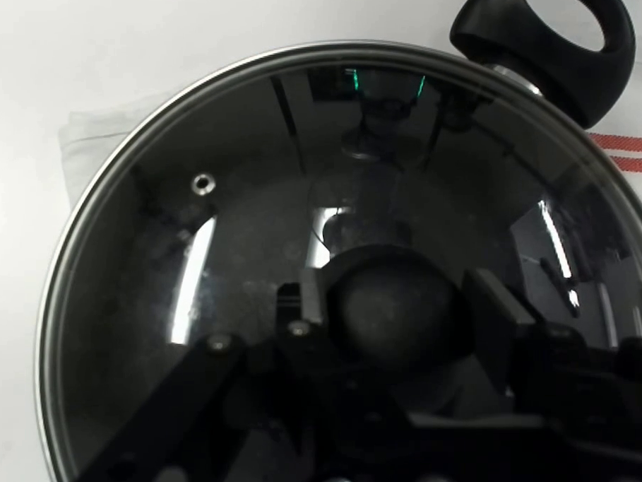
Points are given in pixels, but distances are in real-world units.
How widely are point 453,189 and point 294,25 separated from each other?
184mm

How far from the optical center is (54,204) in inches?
12.24

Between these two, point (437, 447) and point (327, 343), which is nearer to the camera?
point (437, 447)

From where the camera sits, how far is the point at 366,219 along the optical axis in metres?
0.224

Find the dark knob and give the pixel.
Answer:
(388, 310)

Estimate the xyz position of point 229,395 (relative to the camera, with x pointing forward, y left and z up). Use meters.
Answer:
(0.106, 0.019, -0.032)

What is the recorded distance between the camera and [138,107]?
32.6cm

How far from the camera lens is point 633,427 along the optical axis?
0.299ft

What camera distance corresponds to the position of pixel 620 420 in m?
0.093

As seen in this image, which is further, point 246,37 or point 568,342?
point 246,37

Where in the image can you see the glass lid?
(260, 227)

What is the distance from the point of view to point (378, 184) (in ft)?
0.752

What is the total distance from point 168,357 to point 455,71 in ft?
0.564

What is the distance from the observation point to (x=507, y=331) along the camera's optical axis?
138 mm

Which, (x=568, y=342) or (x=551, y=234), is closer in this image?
(x=568, y=342)

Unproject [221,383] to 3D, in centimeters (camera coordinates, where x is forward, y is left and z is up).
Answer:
(10.3, 2.0, -2.9)

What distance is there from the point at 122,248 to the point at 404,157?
0.127 metres

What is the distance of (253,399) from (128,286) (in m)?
0.118

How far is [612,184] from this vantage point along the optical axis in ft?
0.722
